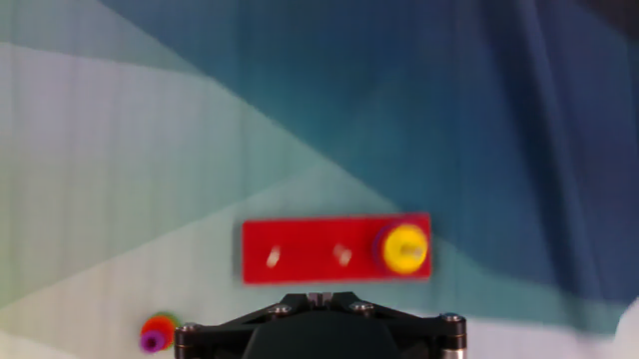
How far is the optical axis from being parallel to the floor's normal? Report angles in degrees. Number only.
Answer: 5
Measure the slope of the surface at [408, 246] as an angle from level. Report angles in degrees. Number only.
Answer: 6
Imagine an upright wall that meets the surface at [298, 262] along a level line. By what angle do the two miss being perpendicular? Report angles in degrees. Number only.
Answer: 0
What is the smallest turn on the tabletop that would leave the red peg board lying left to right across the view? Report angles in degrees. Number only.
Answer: 1
